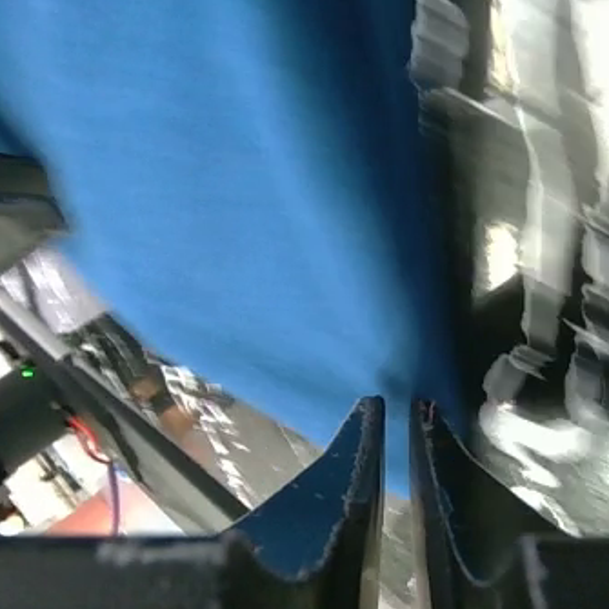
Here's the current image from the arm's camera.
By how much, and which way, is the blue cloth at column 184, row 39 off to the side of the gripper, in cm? 4cm to the left
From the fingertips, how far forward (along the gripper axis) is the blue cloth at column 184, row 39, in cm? 4cm
